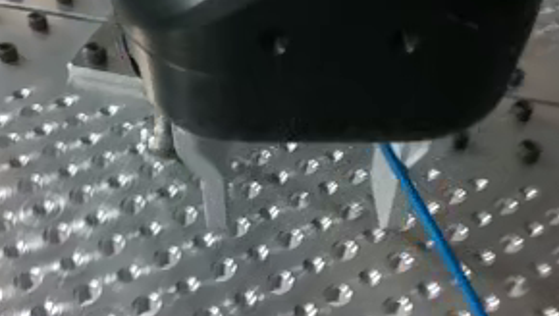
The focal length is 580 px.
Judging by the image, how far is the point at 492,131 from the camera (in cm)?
27.3

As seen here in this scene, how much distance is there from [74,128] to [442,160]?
158 mm

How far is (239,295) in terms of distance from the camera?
0.193m

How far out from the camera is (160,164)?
23.6cm

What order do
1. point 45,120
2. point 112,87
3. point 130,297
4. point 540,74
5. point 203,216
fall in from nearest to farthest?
point 130,297 < point 203,216 < point 45,120 < point 112,87 < point 540,74

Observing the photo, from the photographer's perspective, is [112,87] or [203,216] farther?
[112,87]

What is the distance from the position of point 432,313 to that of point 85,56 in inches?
7.47

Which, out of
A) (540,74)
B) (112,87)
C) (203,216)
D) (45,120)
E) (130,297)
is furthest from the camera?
(540,74)

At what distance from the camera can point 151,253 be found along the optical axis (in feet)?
0.663

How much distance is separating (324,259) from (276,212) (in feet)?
0.089

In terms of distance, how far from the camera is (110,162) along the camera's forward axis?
0.767 ft

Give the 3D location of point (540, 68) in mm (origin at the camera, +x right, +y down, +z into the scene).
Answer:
(138, -47, 318)

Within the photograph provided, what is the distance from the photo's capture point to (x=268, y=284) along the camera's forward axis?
198 millimetres

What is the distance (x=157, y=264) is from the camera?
19.9 cm

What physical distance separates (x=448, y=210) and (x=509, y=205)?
26 mm

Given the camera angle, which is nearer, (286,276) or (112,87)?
(286,276)

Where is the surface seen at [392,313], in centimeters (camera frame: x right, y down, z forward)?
(3.7, 5.2, 19.5)

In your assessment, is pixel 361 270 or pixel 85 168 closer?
pixel 361 270

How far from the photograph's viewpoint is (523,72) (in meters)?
0.308

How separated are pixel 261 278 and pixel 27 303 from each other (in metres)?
0.076

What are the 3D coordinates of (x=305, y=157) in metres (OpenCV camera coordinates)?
(0.011, 0.000, 0.247)

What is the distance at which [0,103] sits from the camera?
0.833ft

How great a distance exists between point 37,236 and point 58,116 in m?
0.067
